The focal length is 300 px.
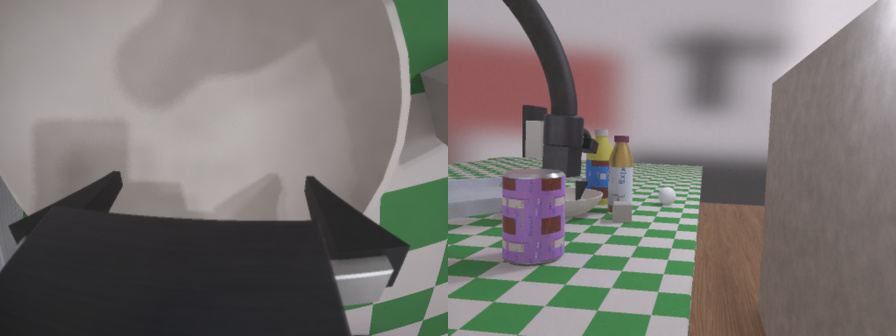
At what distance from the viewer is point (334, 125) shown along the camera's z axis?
0.10m

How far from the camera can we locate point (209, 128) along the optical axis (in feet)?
0.41

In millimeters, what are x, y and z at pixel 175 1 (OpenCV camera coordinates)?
(-20, -64, 102)

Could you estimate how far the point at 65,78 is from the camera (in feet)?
0.39

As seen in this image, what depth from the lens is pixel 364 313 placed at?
0.607 ft

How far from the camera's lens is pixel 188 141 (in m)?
0.13

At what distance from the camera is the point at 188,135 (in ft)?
0.42

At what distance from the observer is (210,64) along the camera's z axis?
4.45 inches

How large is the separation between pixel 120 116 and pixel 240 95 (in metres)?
0.06

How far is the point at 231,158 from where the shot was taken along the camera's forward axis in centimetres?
13.1

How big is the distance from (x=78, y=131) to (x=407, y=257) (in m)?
0.20

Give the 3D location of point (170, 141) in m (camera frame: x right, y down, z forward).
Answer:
(-0.024, -0.012, 0.131)

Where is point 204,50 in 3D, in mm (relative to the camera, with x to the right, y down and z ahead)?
(-8, -46, 110)

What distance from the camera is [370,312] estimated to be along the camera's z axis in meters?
0.18
